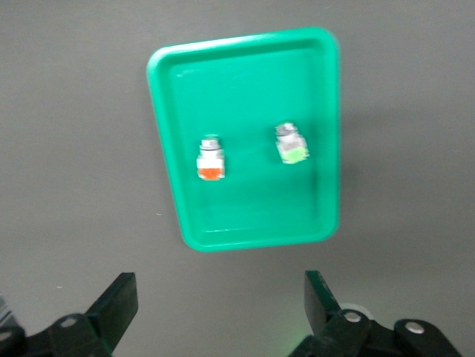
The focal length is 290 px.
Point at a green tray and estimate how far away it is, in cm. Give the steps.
Location: (228, 88)
Edge pixels: (239, 37), (264, 246)
Apparent size = sqrt((264 - 239)**2 + (246 - 37)**2) = 210 px
Physical size ~ 33.2 cm
Distance from the camera = focal length * physical size / apparent size = 290 * 33.2 / 210 = 45.8 cm
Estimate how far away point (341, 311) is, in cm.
11.3
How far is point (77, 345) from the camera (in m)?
0.087
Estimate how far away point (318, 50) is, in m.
0.400
